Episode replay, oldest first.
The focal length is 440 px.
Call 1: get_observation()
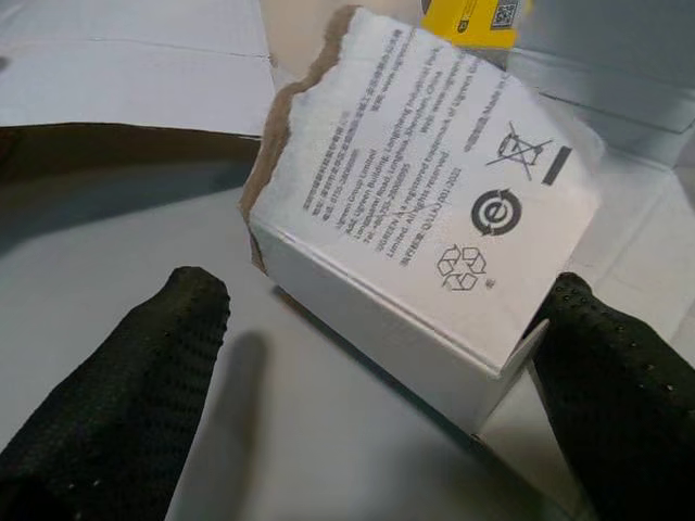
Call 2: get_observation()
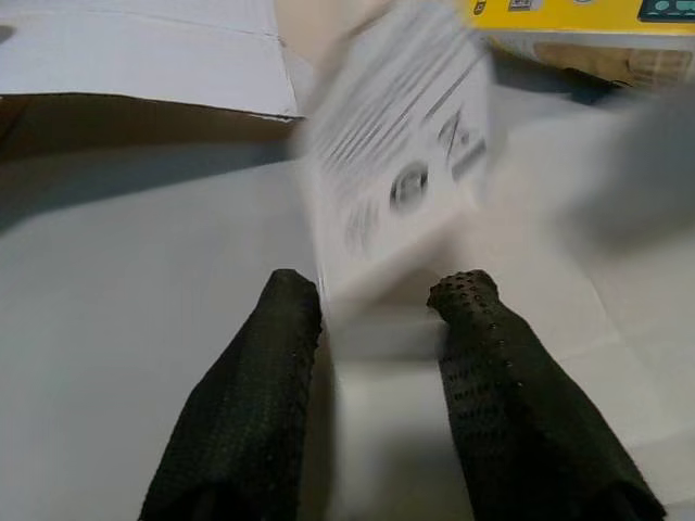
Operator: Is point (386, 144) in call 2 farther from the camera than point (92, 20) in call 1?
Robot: no
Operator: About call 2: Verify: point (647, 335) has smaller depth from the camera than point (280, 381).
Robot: no
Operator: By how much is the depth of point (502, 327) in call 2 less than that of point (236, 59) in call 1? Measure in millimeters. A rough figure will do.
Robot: 99 mm
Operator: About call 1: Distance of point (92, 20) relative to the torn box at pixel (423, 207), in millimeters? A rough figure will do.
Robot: 176 mm
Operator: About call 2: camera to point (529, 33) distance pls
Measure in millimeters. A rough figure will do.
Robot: 161 mm
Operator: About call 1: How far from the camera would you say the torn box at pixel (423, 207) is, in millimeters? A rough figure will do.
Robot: 77 mm
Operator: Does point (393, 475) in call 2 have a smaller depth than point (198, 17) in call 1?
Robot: yes
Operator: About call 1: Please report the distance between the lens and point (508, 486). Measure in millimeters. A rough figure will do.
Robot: 89 mm
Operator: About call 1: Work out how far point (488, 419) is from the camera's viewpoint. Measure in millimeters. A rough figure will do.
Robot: 91 mm
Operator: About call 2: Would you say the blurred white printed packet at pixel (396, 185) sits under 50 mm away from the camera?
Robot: no
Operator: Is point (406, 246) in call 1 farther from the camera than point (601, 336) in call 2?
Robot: no
